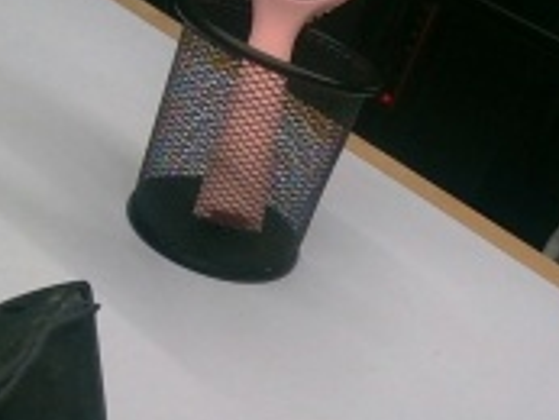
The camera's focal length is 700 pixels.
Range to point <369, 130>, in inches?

About 83.5 in

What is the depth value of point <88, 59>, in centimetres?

About 48.3 cm

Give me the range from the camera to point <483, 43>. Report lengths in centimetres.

About 185.4 cm

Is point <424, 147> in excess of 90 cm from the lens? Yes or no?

Yes

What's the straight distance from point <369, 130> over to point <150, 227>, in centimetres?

About 185.6 cm

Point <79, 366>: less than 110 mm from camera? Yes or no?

Yes

